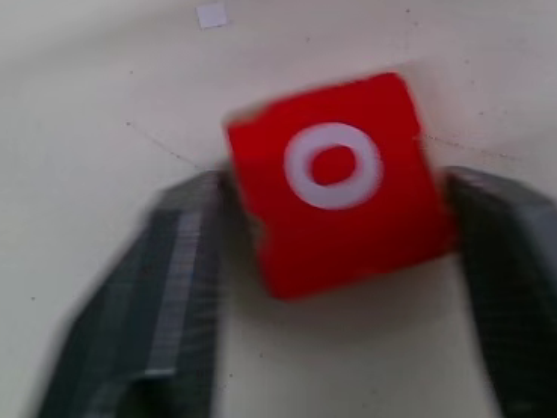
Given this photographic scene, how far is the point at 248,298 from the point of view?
0.325 feet

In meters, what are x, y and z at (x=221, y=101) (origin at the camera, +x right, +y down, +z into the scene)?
(-0.010, -0.020, 0.108)

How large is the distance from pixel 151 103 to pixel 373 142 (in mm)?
41

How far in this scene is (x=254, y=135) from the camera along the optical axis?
10.2 cm

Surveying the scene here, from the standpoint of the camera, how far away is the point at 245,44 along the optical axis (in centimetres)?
11.0

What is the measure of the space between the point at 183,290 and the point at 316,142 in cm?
4.0

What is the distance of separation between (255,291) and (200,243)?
0.87 inches

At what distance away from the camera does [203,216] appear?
8.6 cm

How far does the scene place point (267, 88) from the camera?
107mm

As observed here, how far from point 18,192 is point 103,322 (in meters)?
0.05

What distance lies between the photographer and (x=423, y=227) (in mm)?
98

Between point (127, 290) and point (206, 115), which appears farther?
point (206, 115)

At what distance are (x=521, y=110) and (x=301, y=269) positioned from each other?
0.163ft

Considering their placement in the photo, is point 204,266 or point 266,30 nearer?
point 204,266

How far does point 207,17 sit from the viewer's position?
4.39 inches

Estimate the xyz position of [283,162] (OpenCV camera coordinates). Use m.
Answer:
(0.001, -0.008, 0.100)

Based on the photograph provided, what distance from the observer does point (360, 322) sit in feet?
0.32

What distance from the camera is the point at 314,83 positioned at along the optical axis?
107 mm

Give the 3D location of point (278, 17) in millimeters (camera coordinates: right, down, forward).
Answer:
(0, -37, 111)

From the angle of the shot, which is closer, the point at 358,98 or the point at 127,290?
the point at 127,290

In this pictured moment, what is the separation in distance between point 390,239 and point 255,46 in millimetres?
44
